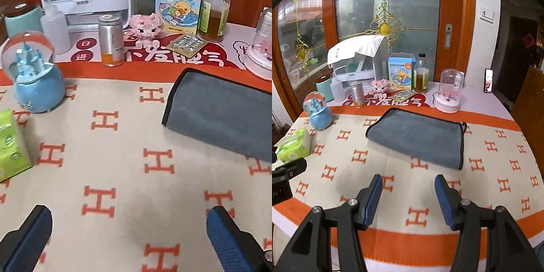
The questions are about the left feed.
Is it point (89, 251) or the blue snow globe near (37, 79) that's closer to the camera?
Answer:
Point (89, 251).
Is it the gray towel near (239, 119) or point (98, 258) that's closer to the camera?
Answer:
Point (98, 258).
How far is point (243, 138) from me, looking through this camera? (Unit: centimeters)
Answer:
Approximately 35.3 cm.
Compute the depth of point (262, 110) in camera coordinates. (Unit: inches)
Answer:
Approximately 16.1 in.
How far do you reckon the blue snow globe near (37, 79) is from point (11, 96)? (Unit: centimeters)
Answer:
Approximately 12.9 cm.
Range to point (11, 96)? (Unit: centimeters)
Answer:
Approximately 44.2 cm.
